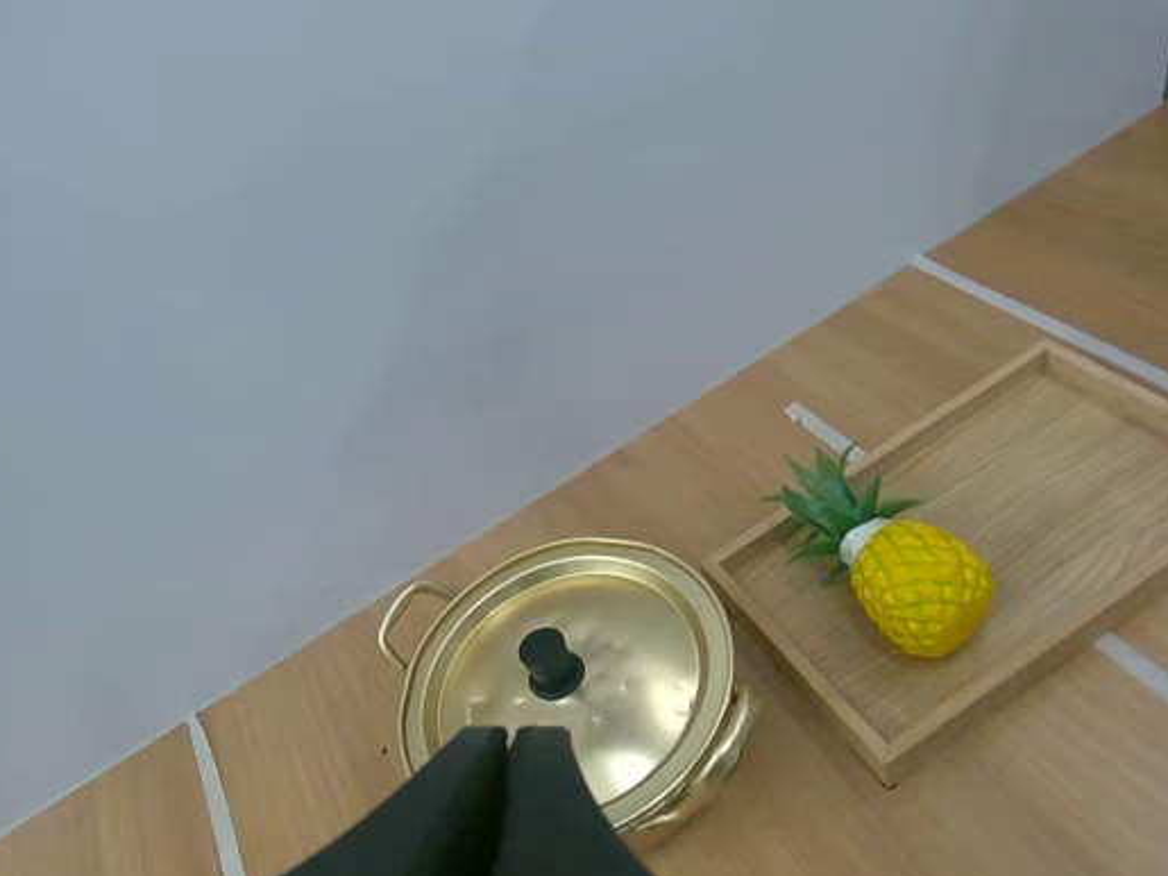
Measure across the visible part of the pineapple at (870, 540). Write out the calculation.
True size ≈ 12.5 cm
Edge pixels: (794, 476), (975, 630)
Apparent size = √((975 − 794)² + (630 − 476)²) = 238 px
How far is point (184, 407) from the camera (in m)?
0.466
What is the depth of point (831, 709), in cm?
43.2
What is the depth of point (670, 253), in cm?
56.2
